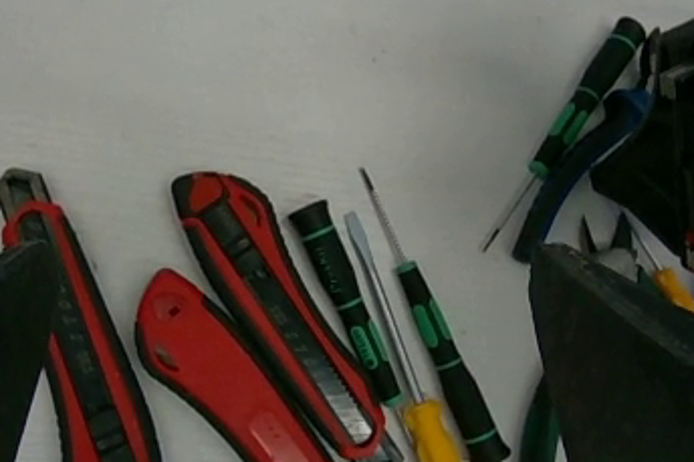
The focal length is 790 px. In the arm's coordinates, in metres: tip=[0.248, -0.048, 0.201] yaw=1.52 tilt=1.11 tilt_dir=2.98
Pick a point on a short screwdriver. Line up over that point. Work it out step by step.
Short screwdriver: at (620, 49)
Spot straight below the gripper: (207, 303)
Error right in the image ≈ 0.204 m
Error up in the image ≈ 0.129 m
Image right, in the arm's axes = (cos(yaw), sin(yaw)) = (cos(1.52), sin(1.52)) = (0.051, 0.999)
Image up, in the arm's axes = (-sin(yaw), cos(yaw)) = (-0.999, 0.051)
Move = error right · image right + error up · image up = 0.204 · (0.051, 0.999) + 0.129 · (-0.999, 0.051) = (-0.118, 0.210) m
New position = tip + move = (0.248, -0.048) + (-0.118, 0.210) = (0.130, 0.162) m
Length of the move = √((-0.118)² + 0.210²) = 0.241 m
Already lined up (within 0.02 m)? 0.241 ≥ 0.02, so no
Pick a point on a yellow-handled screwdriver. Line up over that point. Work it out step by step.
Yellow-handled screwdriver: at (422, 414)
Spot straight below the gripper: (207, 303)
Error right in the image ≈ 0.096 m
Error up in the image ≈ -0.047 m
Image right, in the arm's axes = (cos(yaw), sin(yaw)) = (cos(1.52), sin(1.52)) = (0.051, 0.999)
Image up, in the arm's axes = (-sin(yaw), cos(yaw)) = (-0.999, 0.051)
Move = error right · image right + error up · image up = 0.096 · (0.051, 0.999) + (-0.047) · (-0.999, 0.051) = (0.052, 0.094) m
New position = tip + move = (0.248, -0.048) + (0.052, 0.094) = (0.300, 0.046) m
Length of the move = √(0.052² + 0.094²) = 0.107 m
Already lined up (within 0.02 m)? 0.107 ≥ 0.02, so no
